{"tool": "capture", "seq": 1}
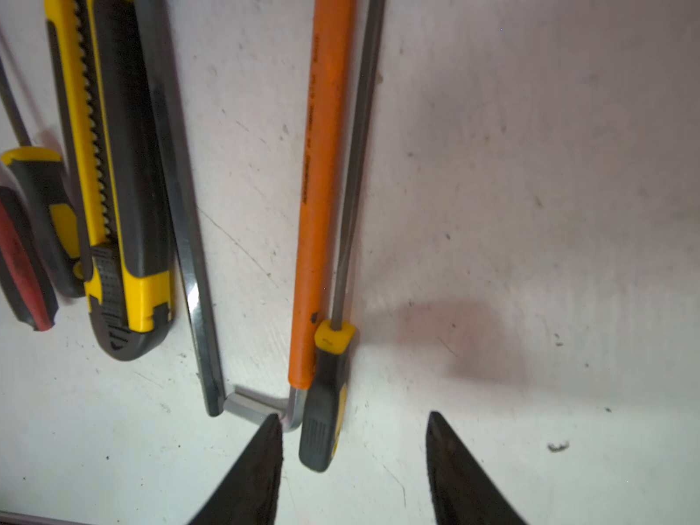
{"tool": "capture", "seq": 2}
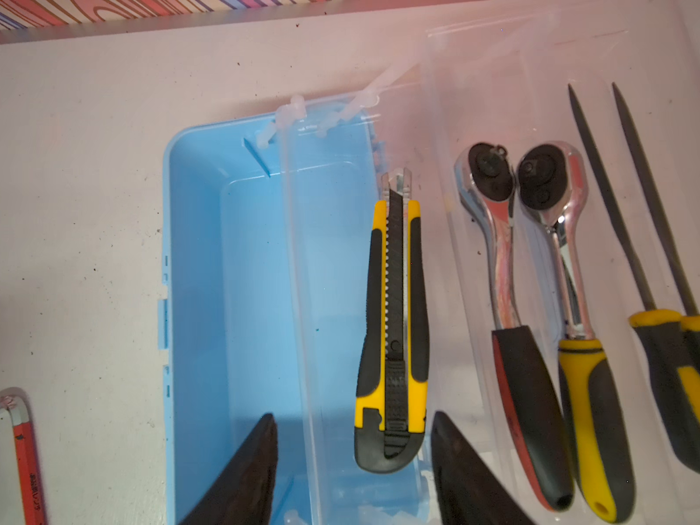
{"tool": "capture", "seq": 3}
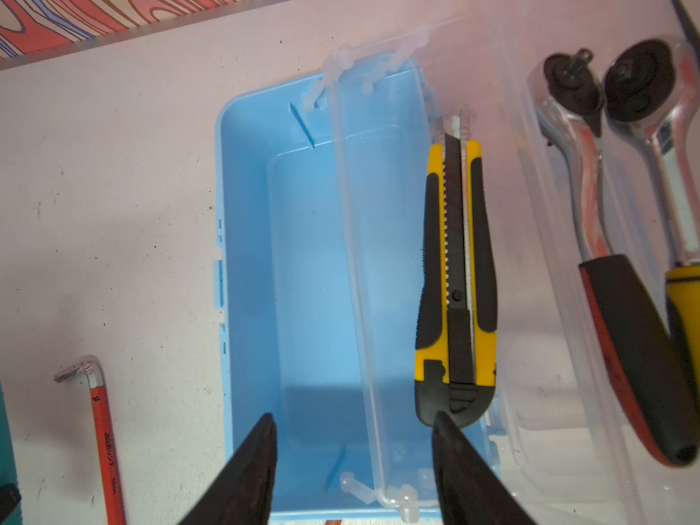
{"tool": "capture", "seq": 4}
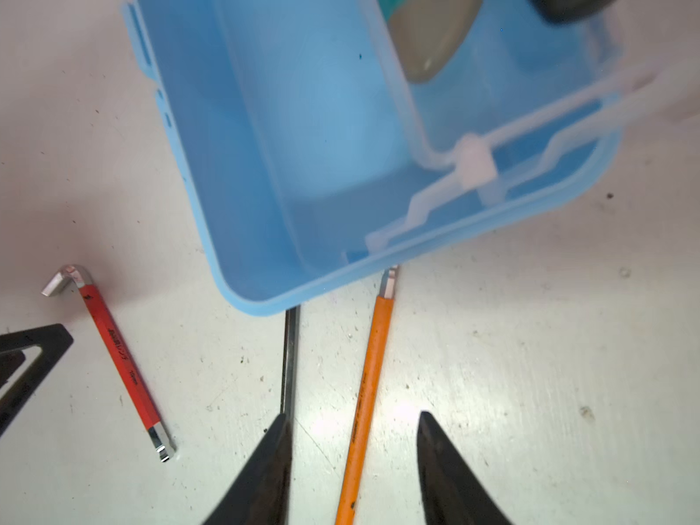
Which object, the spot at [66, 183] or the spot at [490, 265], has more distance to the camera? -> The spot at [66, 183] is more distant.
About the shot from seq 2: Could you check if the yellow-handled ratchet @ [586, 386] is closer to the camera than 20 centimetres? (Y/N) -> Y
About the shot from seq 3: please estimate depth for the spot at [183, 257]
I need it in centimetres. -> 29.8 centimetres from the camera.
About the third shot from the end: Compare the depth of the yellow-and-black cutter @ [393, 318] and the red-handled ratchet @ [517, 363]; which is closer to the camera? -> the red-handled ratchet
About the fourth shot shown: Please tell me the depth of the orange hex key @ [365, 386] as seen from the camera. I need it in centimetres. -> It's 18.3 centimetres away.
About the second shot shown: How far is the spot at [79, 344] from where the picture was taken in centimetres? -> 27.7 centimetres.
